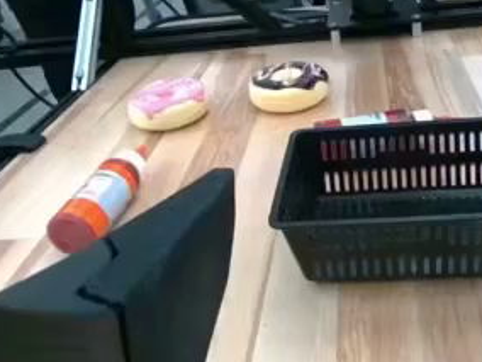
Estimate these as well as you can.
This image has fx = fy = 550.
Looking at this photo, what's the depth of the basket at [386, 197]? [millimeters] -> 394 mm.
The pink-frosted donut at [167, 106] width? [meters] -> 0.076 m.
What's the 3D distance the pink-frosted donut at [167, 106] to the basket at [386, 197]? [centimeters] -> 25.4 cm.
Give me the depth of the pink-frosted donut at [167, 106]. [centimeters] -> 54.3 cm.
